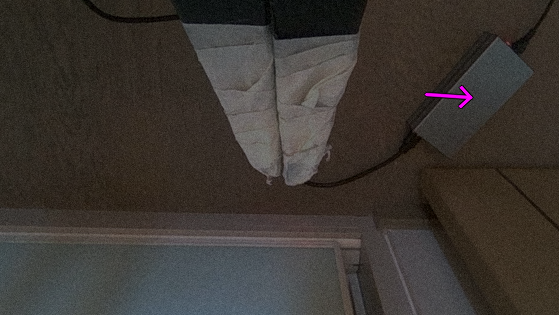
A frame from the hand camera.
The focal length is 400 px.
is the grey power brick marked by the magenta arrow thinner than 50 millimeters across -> No
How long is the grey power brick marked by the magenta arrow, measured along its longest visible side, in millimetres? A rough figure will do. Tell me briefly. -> I'd guess 218 millimeters.
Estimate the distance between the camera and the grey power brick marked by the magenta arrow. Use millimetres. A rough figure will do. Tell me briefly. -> It's 718 millimeters away.
